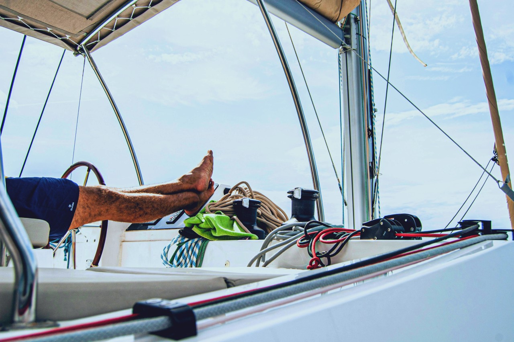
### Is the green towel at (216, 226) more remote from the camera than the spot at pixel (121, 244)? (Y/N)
N.

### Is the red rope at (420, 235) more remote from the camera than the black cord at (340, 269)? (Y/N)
Y.

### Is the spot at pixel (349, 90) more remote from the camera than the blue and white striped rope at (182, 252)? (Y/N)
Y.

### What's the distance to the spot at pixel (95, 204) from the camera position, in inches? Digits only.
164.0

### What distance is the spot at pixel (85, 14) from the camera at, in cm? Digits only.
578.1

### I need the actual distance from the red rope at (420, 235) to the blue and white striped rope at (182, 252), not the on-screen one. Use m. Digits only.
1.962

